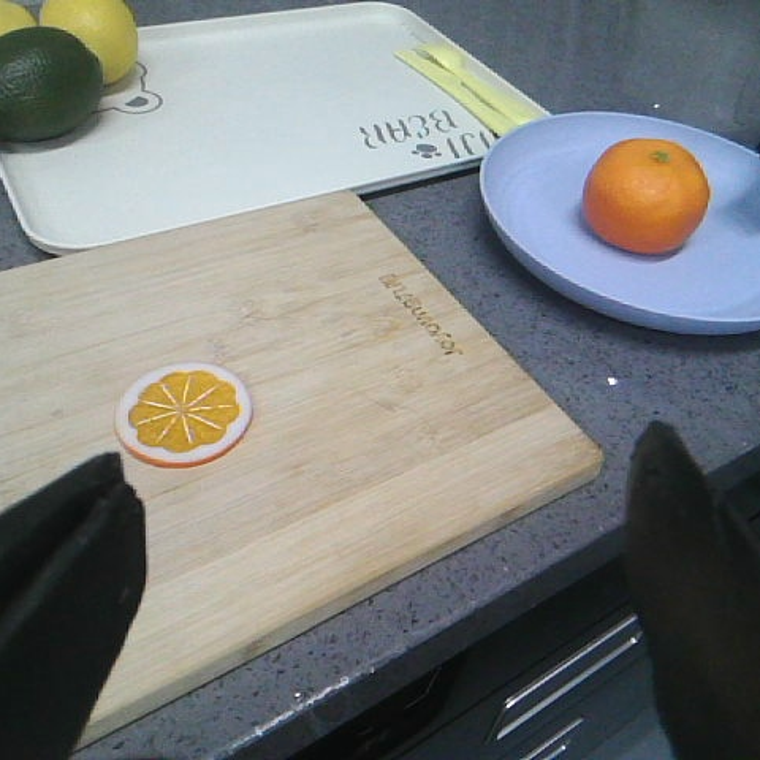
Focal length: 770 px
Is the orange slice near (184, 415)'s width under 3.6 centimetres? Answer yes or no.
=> No.
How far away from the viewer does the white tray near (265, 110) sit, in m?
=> 0.570 metres.
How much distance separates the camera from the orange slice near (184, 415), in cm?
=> 33.8 centimetres.
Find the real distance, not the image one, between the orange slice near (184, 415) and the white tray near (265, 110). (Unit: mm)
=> 308 millimetres.
